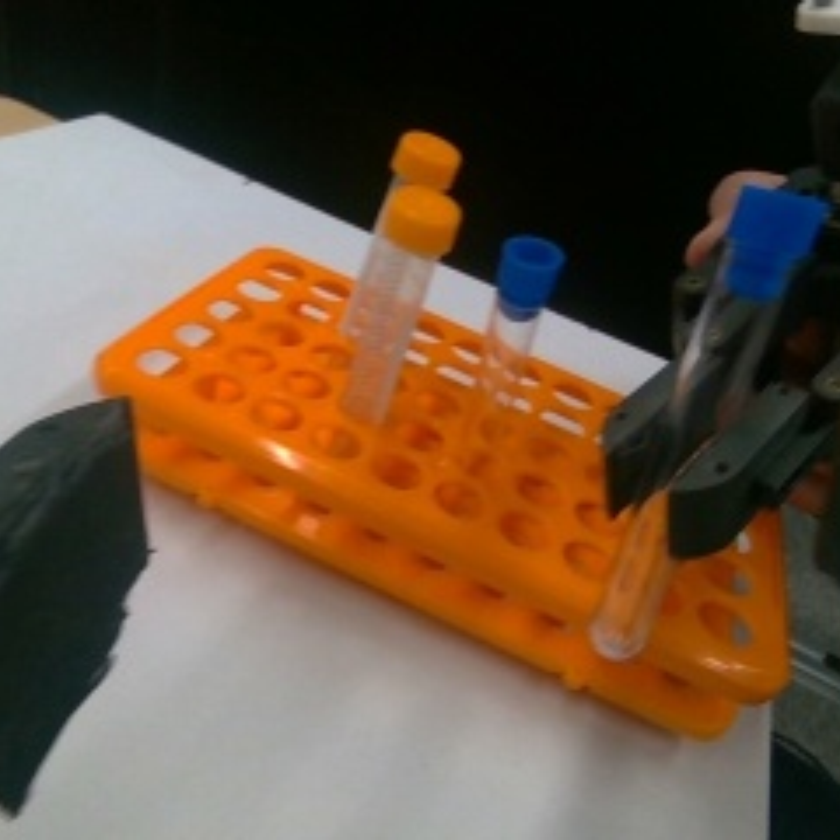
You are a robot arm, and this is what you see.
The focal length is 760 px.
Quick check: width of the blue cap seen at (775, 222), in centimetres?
1.5 cm.
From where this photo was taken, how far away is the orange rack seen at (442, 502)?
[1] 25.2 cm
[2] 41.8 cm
[1]
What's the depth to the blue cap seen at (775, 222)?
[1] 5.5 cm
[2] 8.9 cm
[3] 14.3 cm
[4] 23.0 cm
[3]
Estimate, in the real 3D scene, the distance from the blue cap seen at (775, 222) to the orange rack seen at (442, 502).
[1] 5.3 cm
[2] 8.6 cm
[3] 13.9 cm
[3]
